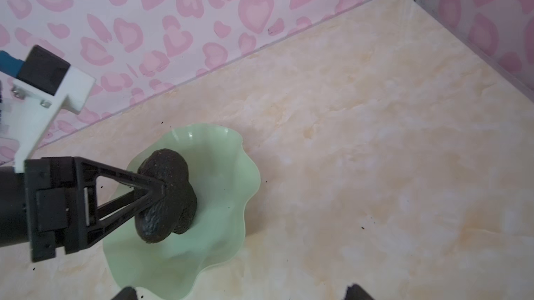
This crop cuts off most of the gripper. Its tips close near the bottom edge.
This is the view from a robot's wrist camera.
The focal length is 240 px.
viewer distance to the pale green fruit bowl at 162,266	31 cm
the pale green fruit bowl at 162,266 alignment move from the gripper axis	10 cm left; 16 cm down
